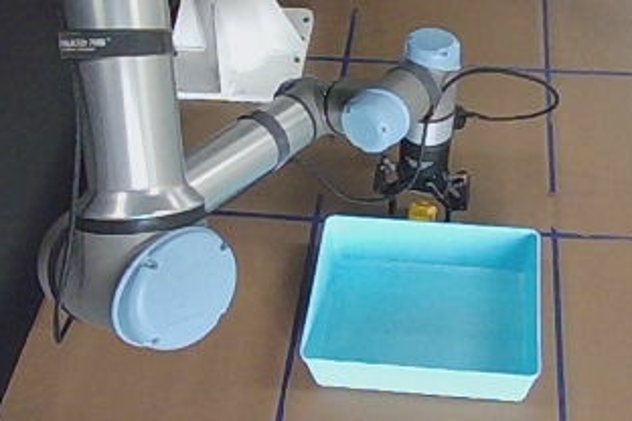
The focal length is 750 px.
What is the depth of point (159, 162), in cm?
65.7
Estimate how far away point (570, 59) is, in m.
1.48
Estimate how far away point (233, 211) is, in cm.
126.4
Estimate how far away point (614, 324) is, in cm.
114.2
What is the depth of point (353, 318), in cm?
114.1
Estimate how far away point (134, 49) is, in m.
0.62
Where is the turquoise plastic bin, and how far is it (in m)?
(434, 308), 1.149 m
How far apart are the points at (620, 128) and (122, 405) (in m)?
0.97
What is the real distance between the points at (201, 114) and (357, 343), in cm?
57.2
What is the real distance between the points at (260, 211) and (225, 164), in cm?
38.2
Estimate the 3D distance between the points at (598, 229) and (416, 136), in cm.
37.8
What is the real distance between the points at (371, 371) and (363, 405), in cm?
7.1
